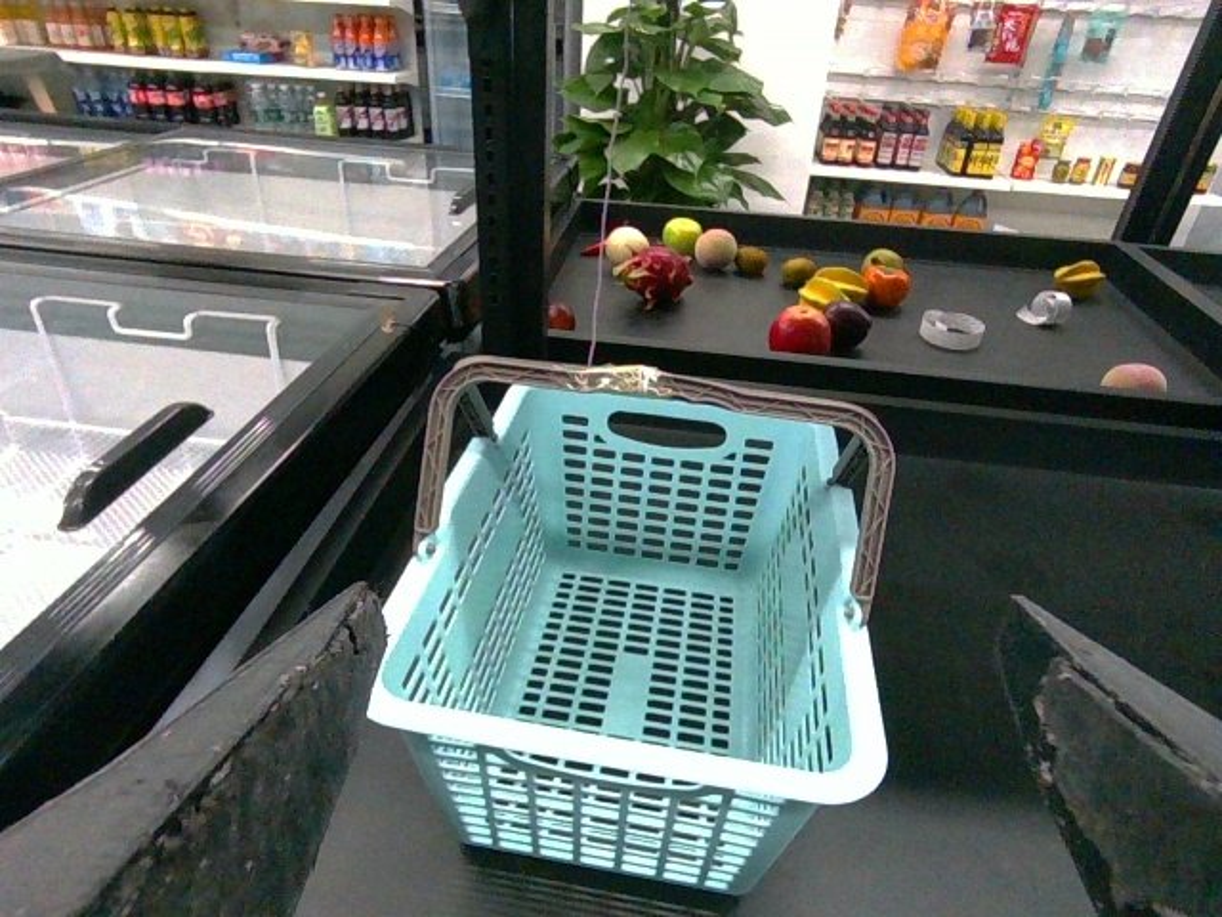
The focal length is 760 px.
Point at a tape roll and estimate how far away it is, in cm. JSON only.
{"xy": [948, 329], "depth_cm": 131.2}
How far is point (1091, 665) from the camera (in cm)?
8.3
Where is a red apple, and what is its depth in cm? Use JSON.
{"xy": [799, 329], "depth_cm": 118.4}
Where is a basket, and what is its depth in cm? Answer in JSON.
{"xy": [625, 682], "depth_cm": 65.5}
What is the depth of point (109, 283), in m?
0.974
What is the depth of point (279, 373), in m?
0.993
